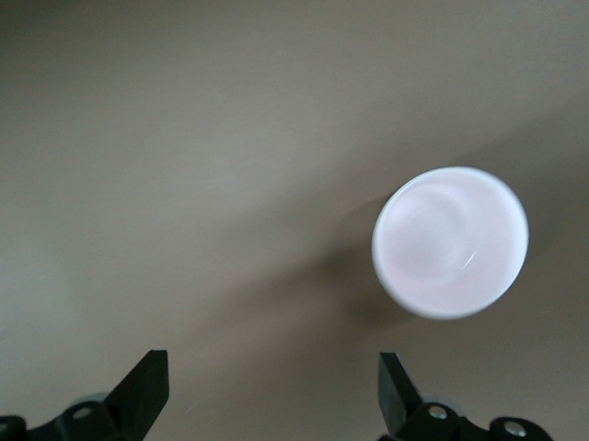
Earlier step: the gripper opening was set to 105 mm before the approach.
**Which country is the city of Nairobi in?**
Nairobi is in Kenya.

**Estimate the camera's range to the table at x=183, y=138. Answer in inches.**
12.5

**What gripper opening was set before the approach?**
The gripper opening was set to 105 mm.

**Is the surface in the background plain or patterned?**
Plain, with soft shadows

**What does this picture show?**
A round white container sits on a plain greyish-beige surface, with two black gripper fingers visible along the bottom edge.

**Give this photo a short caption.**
White round container near a robot gripper

